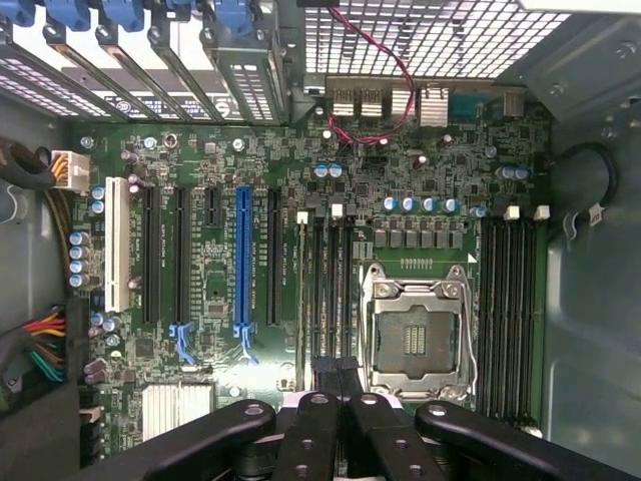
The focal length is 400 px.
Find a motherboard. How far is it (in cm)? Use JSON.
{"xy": [245, 255], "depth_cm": 26.2}
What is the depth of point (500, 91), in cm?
24.5
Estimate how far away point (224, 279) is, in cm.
26.7
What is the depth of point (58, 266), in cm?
25.8
